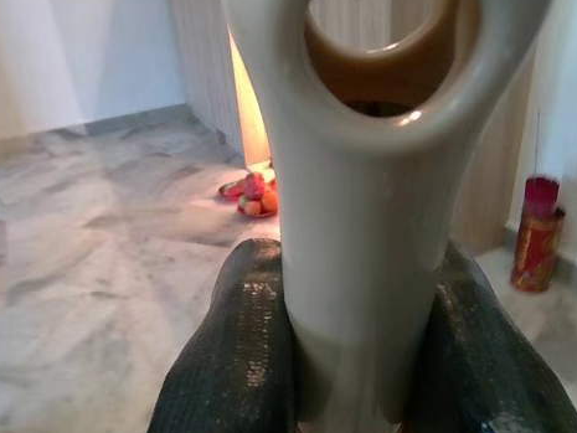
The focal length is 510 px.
From the lens, the spot at column 254, row 351 is about 6.2 centimeters away.
Between the broom handle at pixel column 372, row 220 and the spot at column 536, row 237, the one more in the foreground is the broom handle at pixel column 372, row 220.
Relative to the camera, the spot at column 372, row 351 sits at a depth of 6.6 centimeters.
A string stretched from the spot at column 443, row 338 to the broom handle at pixel column 372, row 220 would measure 2.2 centimeters.
